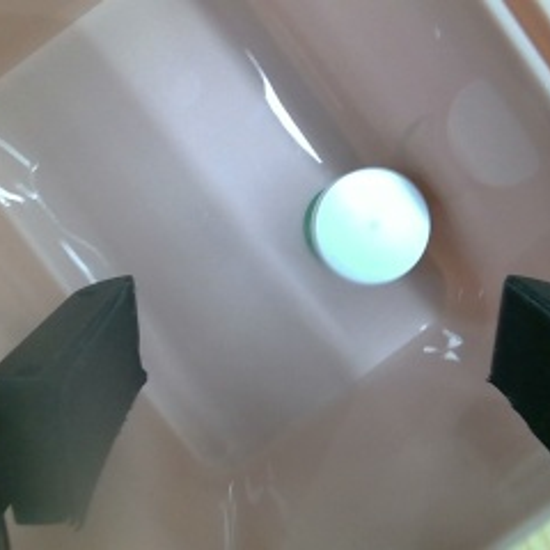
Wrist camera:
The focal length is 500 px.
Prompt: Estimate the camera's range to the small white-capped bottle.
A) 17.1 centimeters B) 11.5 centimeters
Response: A)

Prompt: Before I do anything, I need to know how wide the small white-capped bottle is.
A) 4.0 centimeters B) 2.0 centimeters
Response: A)

